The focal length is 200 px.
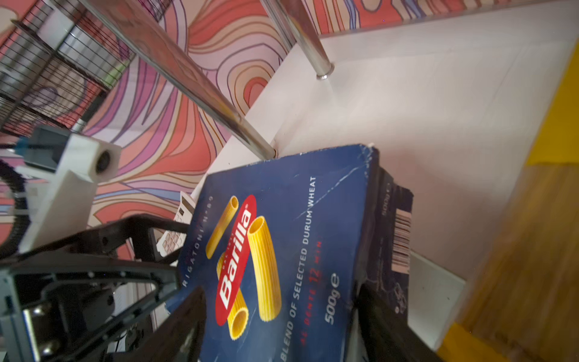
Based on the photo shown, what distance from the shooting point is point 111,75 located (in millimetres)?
329

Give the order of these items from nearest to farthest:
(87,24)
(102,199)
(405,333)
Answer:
1. (405,333)
2. (87,24)
3. (102,199)

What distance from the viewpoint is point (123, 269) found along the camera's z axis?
123 mm

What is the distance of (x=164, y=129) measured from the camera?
0.53m

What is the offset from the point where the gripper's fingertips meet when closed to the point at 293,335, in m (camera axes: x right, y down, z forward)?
(0.008, 0.018, 0.001)

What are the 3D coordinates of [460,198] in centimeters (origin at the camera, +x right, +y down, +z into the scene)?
(14.0, 1.3, 15.6)

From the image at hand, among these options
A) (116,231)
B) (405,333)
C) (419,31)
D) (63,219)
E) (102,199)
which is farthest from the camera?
(102,199)

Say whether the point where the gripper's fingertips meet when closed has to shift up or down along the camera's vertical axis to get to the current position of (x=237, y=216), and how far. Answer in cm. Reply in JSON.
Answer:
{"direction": "up", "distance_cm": 2.2}

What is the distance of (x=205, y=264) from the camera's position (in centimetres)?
17.7

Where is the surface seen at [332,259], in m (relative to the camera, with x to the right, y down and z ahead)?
(0.025, 0.034, 0.092)

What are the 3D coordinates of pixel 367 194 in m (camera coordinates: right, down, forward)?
(0.040, 0.006, 0.091)

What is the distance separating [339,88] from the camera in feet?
0.96

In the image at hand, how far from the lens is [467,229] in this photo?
0.478 ft

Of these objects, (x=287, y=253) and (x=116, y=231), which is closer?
(x=287, y=253)

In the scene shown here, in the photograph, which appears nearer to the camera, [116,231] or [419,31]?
[116,231]

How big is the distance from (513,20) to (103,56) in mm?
573

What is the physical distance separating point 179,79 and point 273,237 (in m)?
0.18

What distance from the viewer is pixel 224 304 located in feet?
0.46

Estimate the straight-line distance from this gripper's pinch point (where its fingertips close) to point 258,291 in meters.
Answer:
0.03

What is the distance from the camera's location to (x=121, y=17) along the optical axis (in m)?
0.17

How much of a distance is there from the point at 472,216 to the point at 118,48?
49.2 centimetres

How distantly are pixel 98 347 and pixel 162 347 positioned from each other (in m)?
0.10

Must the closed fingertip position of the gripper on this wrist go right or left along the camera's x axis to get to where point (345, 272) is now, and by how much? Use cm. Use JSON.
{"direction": "right", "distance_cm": 2.9}

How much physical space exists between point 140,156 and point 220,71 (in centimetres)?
29.9

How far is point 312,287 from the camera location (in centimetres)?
9.5

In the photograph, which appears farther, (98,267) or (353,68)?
(353,68)

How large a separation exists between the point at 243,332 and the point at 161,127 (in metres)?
0.54
